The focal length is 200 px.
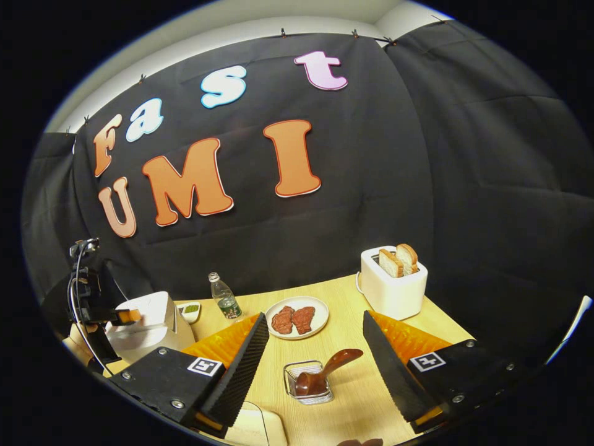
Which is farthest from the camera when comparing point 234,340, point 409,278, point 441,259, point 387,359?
point 441,259

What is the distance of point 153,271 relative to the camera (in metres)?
0.724

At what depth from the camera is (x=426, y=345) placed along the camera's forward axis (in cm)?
7.0

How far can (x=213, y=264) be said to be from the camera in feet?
2.387

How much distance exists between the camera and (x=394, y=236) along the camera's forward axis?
0.726 metres

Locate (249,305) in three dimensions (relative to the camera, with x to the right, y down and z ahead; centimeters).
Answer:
(-17.2, 32.7, 63.6)

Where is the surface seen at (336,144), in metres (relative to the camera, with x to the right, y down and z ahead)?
(0.136, -0.313, 0.641)

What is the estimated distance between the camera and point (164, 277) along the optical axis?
73.3cm

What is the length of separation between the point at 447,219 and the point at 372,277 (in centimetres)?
49.4

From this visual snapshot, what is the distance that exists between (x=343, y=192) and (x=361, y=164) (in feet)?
0.454

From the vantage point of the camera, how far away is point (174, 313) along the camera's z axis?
41.9 centimetres

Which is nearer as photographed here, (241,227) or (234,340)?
(234,340)

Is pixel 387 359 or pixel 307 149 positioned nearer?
pixel 387 359

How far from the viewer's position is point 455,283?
0.603 metres

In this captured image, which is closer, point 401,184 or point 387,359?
point 387,359

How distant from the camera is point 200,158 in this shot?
62.1 cm

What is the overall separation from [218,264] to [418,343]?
0.763m

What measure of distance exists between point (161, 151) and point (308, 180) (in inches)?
23.46

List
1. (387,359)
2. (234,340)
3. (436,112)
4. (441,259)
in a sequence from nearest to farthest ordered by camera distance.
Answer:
1. (387,359)
2. (234,340)
3. (436,112)
4. (441,259)

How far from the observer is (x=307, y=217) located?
696 mm

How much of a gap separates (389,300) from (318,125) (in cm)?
65.0

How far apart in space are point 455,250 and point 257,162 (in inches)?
33.49

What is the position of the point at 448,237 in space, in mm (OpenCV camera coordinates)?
(614, 64, 639)
